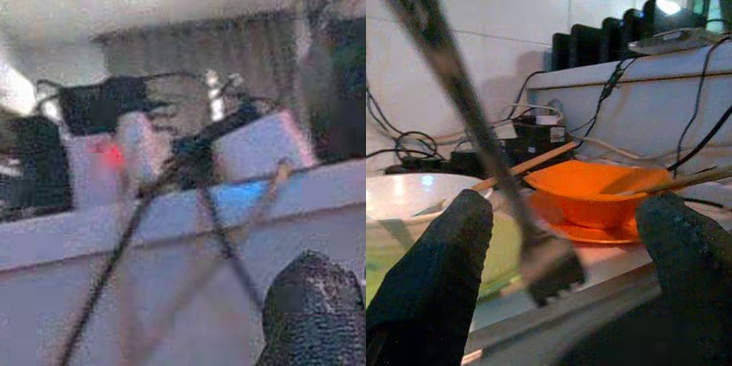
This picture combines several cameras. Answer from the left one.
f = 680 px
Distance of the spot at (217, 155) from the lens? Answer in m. Roughly 0.511 meters.
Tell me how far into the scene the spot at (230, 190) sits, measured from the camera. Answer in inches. 20.2 inches or so.
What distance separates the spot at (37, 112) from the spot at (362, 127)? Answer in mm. Around 283 millimeters, point to point.
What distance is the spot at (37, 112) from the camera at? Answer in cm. Maybe 58.7 centimeters.
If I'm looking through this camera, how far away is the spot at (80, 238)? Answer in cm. That's 51.3 centimeters.
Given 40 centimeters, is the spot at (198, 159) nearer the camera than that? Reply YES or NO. NO.
